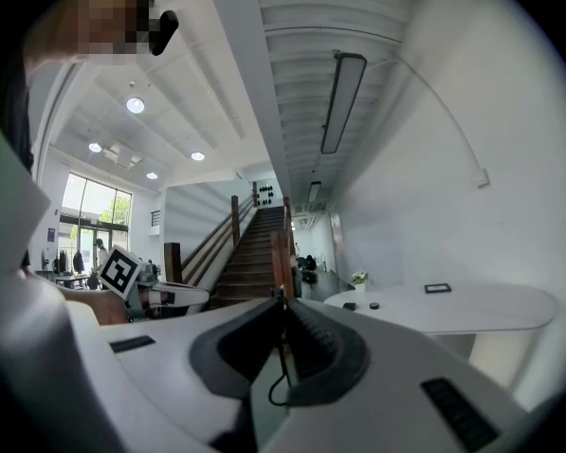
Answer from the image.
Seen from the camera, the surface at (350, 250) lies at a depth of 289 centimetres.
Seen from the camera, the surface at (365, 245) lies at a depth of 214 centimetres.
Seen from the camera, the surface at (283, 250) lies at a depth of 134 centimetres.
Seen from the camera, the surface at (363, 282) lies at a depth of 84 centimetres.
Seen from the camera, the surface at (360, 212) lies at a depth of 222 centimetres.
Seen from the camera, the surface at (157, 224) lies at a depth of 527 centimetres.
